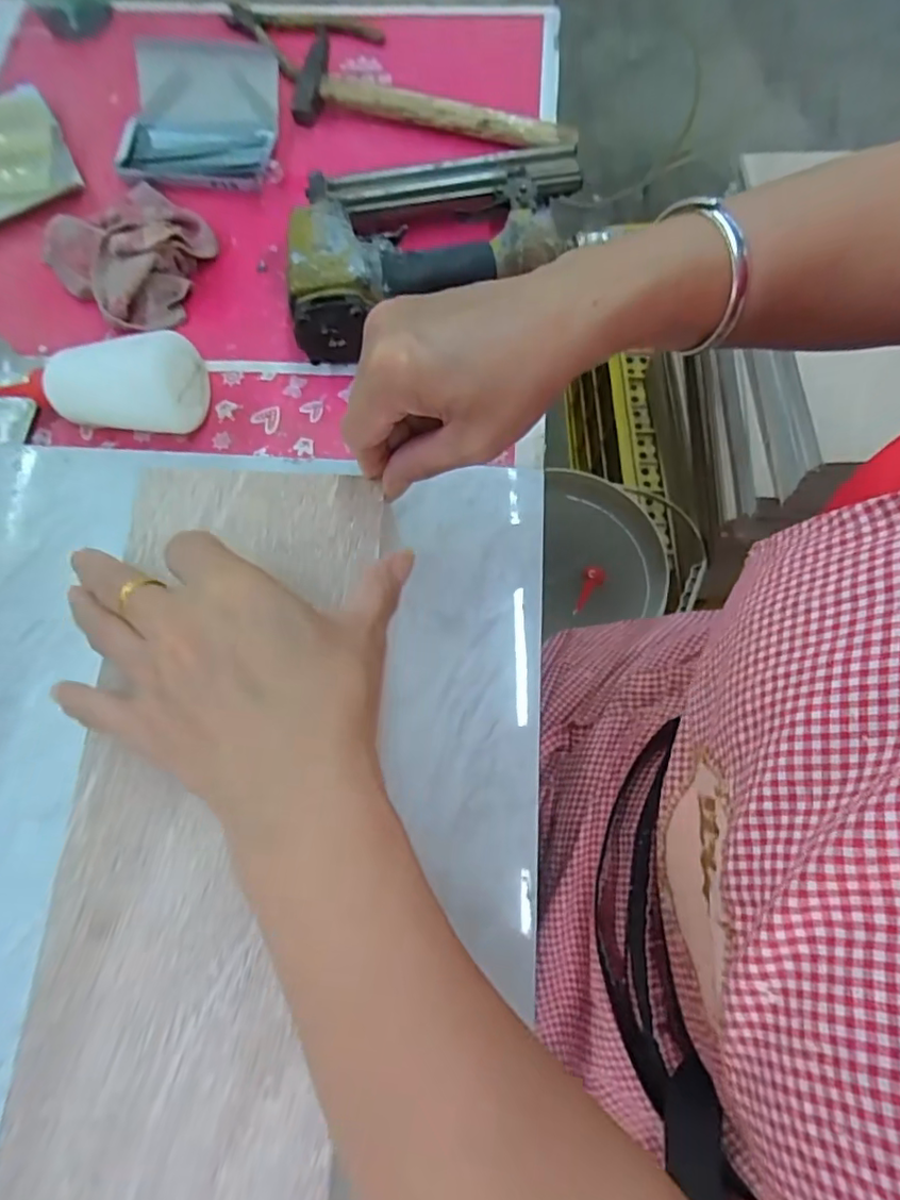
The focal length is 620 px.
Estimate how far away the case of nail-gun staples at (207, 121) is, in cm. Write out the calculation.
Edges: (124, 130), (278, 129)
Actual span ≈ 13.1 cm
Span in pixels = √((278 - 124)² + (130 - 129)²) = 154 px
Depth = focal length × actual span / span in pixels = 620 × 13.1 / 154 = 52.7 cm
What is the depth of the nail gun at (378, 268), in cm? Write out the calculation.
Edges: (285, 275), (569, 241)
Actual span ≈ 21.4 cm
Span in pixels = √((569 - 285)² + (275 - 241)²) = 286 px
Depth = focal length × actual span / span in pixels = 620 × 21.4 / 286 = 46.4 cm
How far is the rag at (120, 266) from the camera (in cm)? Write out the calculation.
Edges: (45, 228), (185, 316)
Actual span ≈ 13.0 cm
Span in pixels = √((185 - 45)² + (316 - 228)²) = 165 px
Depth = focal length × actual span / span in pixels = 620 × 13.0 / 165 = 48.8 cm
